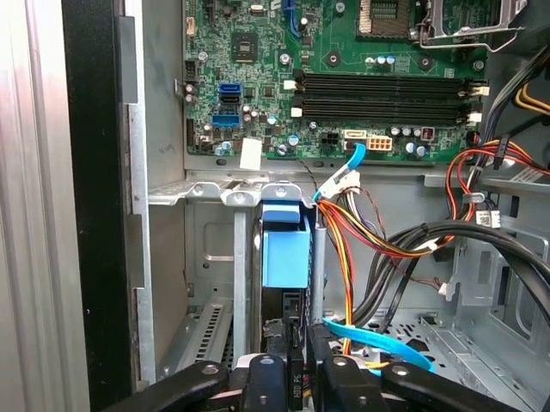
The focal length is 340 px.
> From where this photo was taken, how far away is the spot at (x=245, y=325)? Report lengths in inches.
6.5
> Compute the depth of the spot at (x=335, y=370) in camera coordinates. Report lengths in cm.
10.6
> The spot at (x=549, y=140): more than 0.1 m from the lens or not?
yep
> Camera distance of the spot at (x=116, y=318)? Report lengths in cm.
14.2
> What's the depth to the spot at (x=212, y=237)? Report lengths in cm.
31.3
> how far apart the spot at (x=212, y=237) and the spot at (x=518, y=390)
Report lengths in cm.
25.7
